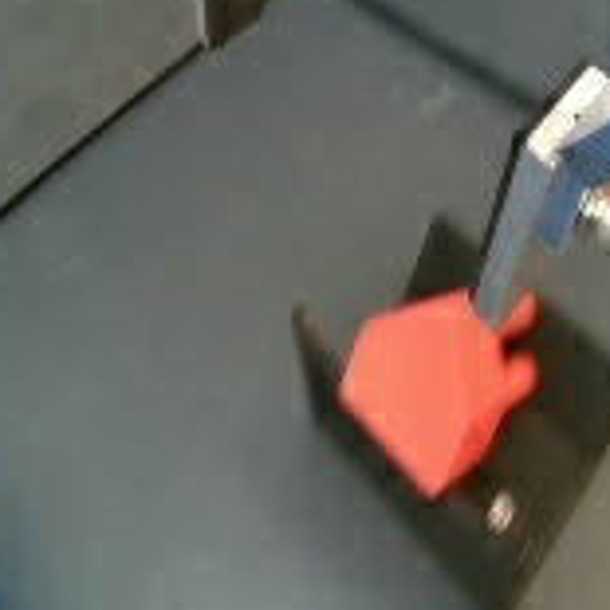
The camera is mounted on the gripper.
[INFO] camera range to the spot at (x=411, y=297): 35.4 cm.
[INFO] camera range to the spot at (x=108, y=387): 36.4 cm.
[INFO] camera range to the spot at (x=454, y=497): 24.6 cm.
